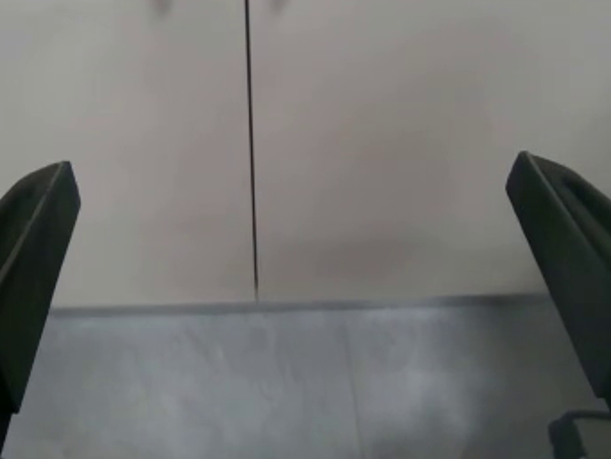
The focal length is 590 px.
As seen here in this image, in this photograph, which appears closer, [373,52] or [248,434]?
[373,52]

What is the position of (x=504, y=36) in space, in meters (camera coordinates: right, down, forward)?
(0.144, -0.141, 0.432)

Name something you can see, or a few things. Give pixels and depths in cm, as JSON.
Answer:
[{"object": "closed cabinet doors", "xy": [260, 88], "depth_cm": 44.4}]

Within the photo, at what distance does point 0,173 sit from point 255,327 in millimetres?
394

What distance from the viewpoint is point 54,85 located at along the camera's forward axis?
1.371ft

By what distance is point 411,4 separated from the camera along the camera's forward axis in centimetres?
40.1

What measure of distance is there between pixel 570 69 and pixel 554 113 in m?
0.05

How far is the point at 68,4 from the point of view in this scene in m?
0.37

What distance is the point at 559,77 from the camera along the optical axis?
468 mm

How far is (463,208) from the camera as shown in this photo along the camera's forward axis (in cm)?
58.5

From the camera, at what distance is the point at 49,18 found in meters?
0.38

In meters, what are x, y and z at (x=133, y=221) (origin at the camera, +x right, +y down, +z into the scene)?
(-0.167, -0.008, 0.548)

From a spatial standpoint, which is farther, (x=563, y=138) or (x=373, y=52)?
(x=563, y=138)

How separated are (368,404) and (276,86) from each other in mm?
438

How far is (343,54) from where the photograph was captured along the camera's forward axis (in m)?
0.43

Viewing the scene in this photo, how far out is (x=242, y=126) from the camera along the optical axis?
0.47m

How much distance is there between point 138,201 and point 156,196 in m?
0.02

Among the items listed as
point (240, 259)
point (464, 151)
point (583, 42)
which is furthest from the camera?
point (240, 259)
